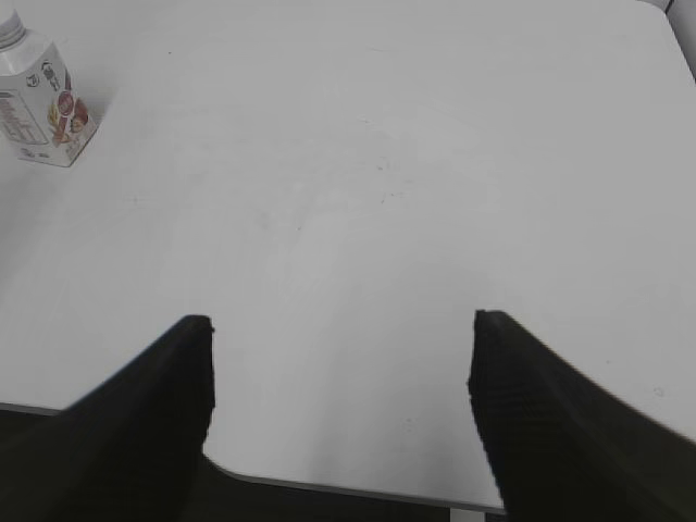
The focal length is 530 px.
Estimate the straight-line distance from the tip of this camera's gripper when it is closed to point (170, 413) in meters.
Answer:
0.041

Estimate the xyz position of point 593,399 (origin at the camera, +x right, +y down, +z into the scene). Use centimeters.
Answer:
(3.7, 2.4, 8.3)

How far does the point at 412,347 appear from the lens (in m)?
0.361

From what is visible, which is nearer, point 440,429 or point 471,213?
point 440,429

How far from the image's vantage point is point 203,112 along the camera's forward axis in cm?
49.4

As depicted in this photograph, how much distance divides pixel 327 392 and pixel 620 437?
28.2 cm

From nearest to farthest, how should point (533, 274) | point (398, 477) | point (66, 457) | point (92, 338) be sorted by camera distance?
point (66, 457)
point (398, 477)
point (92, 338)
point (533, 274)

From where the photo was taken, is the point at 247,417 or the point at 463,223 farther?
the point at 463,223

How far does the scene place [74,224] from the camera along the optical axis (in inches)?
16.30

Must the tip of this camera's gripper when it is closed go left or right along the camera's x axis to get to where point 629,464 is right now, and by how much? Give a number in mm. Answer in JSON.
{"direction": "right", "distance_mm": 35}

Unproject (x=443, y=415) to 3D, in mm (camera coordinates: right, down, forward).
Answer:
(58, 109, 334)

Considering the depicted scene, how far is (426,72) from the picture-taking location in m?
0.538

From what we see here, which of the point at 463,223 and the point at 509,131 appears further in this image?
the point at 509,131

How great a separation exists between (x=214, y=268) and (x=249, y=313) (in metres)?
0.048

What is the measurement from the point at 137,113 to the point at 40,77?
0.101 m

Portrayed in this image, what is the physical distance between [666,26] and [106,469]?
705mm

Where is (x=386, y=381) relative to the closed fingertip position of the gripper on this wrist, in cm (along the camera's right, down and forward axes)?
(2.5, 6.5, 22.5)

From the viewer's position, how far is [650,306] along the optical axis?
1.266ft

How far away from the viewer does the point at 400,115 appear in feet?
1.638

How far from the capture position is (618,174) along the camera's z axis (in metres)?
0.461

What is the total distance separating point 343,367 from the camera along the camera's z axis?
13.82 inches

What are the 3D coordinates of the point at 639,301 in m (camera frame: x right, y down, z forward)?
(0.209, 0.044, 0.388)

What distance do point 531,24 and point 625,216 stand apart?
10.69 inches

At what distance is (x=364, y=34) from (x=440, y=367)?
379 mm

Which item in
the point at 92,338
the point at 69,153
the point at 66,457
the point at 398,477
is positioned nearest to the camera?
the point at 66,457

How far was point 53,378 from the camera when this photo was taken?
1.118ft

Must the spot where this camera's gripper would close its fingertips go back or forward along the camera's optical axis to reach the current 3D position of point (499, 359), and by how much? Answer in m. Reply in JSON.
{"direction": "back", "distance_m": 0.019}
